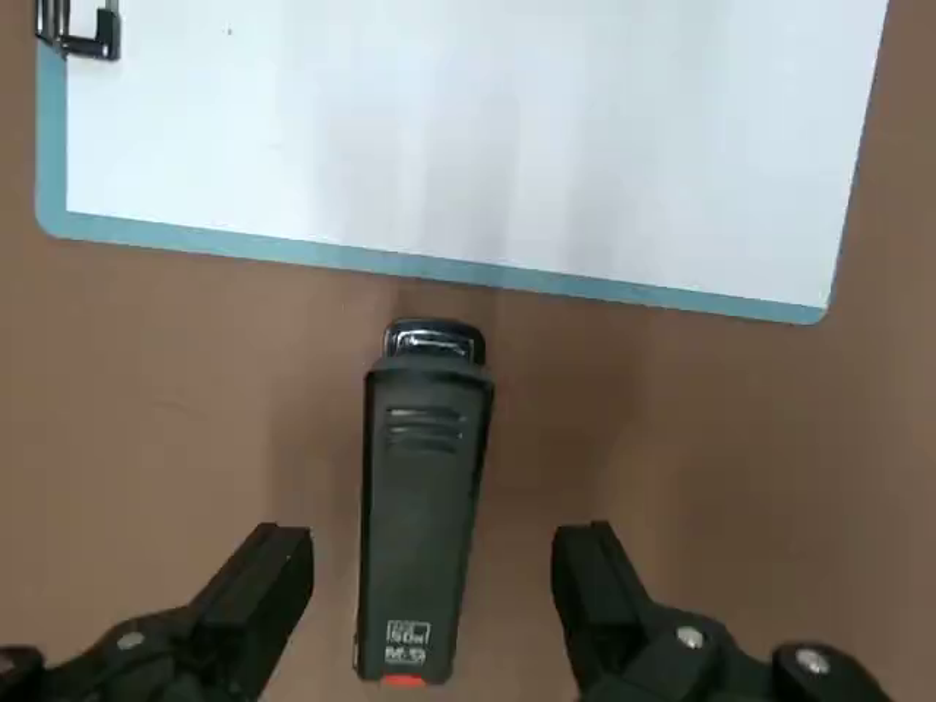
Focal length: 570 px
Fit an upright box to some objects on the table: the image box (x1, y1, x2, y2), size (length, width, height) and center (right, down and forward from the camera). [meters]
1. black stapler: [355, 319, 494, 686], [0.117, 0.035, 0.075], [-0.017, 0.050, 0.191] m

